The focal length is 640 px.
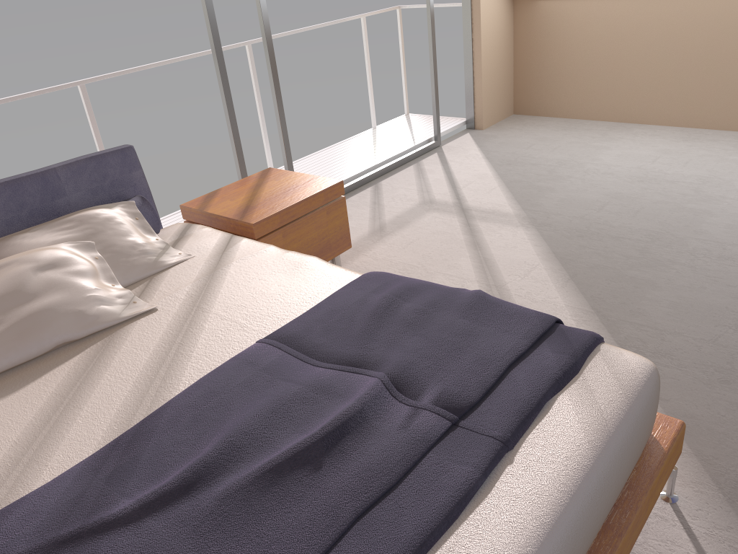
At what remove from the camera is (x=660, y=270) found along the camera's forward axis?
3.26 metres

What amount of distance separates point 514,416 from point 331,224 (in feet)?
6.41

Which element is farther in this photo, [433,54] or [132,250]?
[433,54]

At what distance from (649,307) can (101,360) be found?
92.8 inches

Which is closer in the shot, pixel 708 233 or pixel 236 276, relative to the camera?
pixel 236 276

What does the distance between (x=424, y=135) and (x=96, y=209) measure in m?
3.56

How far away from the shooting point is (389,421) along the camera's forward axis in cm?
155

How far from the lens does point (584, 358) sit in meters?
1.74

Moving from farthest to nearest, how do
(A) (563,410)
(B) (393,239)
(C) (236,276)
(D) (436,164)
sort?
(D) (436,164) > (B) (393,239) > (C) (236,276) > (A) (563,410)

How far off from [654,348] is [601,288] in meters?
0.53

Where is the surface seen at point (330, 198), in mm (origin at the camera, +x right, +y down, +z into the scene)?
(-196, -398, 3257)

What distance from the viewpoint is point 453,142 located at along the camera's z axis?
5.63 metres

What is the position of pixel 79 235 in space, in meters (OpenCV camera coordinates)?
(-1.12, -0.16, 2.47)

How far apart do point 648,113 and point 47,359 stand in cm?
510

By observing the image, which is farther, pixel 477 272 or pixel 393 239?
pixel 393 239

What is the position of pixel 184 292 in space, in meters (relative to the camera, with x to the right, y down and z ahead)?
(-0.68, 0.06, 2.35)

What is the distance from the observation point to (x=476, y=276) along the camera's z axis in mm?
3415

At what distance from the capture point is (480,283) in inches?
132

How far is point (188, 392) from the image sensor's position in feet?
5.87

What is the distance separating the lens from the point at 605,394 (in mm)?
1617

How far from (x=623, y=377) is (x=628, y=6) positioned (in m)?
4.54

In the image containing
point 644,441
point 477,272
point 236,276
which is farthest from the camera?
point 477,272

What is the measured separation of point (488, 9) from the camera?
5505 mm
